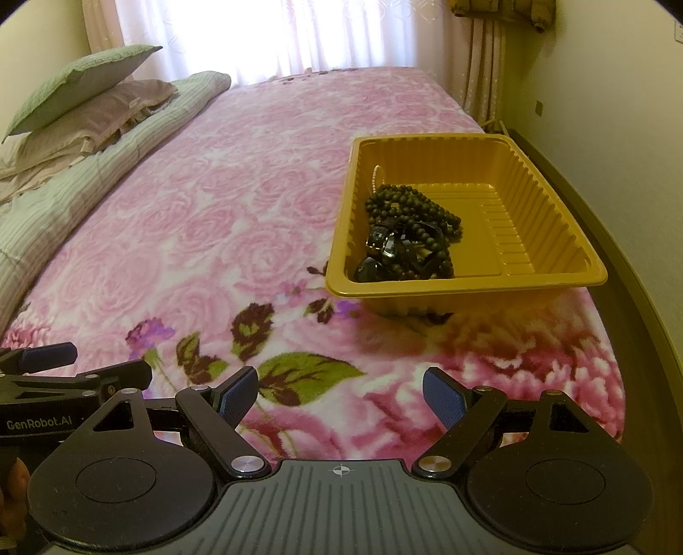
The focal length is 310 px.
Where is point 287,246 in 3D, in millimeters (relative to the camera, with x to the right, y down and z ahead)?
(-58, -54, 347)

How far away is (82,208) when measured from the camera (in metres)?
0.485

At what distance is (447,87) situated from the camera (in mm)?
1624

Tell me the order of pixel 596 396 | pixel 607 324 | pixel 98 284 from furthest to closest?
pixel 607 324, pixel 98 284, pixel 596 396

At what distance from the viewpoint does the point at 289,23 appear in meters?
1.318

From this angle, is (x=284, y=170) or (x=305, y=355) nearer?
(x=305, y=355)

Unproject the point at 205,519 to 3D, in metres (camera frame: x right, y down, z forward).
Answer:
(-0.022, 0.037, 0.039)

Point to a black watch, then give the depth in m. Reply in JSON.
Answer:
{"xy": [386, 245], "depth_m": 0.249}

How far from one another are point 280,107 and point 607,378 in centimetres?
98.4

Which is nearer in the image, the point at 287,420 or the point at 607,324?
the point at 287,420

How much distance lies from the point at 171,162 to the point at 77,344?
0.513m

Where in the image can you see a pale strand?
(375, 174)

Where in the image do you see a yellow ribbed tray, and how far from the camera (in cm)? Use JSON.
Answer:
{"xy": [551, 222], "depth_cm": 24.2}

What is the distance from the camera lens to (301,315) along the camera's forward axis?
278 millimetres

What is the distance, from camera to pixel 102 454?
0.157 feet

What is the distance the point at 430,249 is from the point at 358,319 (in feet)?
0.281

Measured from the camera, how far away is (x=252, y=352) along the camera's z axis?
25.4 cm

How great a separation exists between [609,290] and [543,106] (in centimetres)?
117.1

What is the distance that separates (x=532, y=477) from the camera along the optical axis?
4.6 centimetres

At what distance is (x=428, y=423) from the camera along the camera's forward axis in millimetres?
201
